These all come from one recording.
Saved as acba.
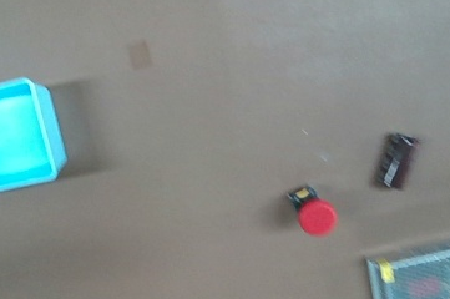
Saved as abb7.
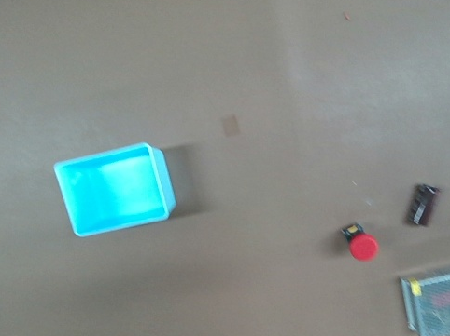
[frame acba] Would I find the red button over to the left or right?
right
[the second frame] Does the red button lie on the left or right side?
right
